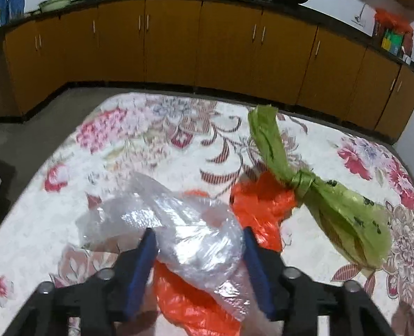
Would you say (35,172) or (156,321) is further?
(35,172)

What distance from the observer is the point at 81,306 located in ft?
0.17

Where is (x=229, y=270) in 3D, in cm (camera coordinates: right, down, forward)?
(1.1, 4.9, 9.6)

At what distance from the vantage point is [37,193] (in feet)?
0.53

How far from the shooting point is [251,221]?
0.432 ft

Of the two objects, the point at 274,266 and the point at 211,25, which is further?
the point at 211,25

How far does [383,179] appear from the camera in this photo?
0.786 ft

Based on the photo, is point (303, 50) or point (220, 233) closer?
point (220, 233)

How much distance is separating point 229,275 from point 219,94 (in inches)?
60.97

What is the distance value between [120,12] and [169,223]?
160.9cm

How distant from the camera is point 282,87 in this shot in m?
1.39

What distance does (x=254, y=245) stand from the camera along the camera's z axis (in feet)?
0.31

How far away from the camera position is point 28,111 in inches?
44.84

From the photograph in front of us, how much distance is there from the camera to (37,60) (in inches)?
41.30

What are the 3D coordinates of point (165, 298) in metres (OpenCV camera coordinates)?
(-0.024, 0.077, 0.108)

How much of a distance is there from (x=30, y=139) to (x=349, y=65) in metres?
2.19

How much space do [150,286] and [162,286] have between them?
0.02 metres

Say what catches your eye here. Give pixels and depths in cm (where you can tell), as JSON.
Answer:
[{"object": "crumpled clear plastic bag", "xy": [179, 228]}, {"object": "orange bag", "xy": [200, 312], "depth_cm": 10.3}, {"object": "knotted green bag", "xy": [334, 205], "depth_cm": 15.7}]
